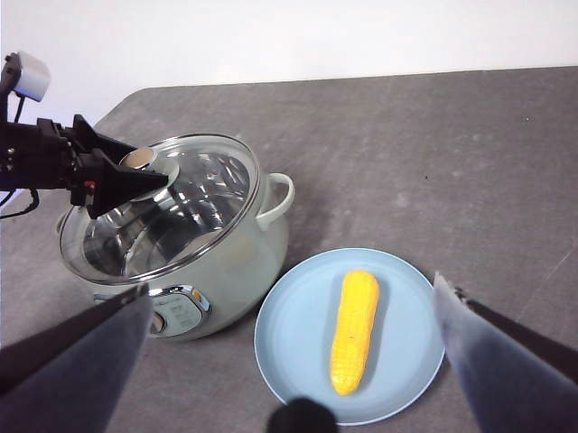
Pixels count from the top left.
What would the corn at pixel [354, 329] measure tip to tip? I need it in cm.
12.8

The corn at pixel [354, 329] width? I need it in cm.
3.6

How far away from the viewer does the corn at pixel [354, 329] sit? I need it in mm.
402

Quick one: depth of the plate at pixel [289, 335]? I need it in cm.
45.0

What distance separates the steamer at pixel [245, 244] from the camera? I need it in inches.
16.6

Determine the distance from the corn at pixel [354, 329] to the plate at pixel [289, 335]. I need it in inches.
3.3

